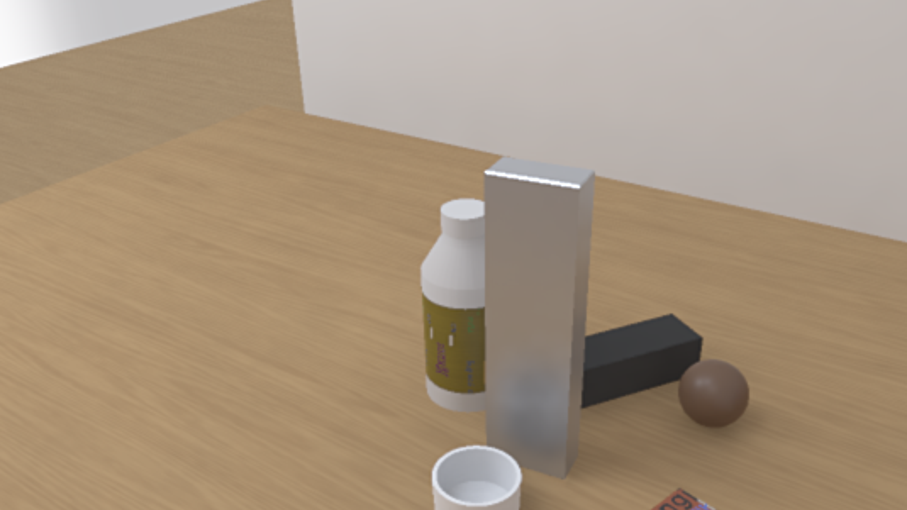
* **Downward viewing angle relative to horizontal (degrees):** 27°
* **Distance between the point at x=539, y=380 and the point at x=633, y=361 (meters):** 0.11 m
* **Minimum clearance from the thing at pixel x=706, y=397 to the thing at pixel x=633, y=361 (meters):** 0.02 m
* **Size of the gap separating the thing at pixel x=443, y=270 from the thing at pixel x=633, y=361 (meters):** 0.02 m
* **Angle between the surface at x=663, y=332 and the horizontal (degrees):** 0°
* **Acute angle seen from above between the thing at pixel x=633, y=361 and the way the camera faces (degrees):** 68°
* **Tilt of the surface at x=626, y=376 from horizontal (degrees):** 90°
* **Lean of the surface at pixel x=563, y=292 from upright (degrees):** 0°
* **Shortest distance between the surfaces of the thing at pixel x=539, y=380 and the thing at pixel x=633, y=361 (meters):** 0.04 m
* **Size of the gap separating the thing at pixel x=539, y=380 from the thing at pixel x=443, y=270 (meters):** 0.03 m
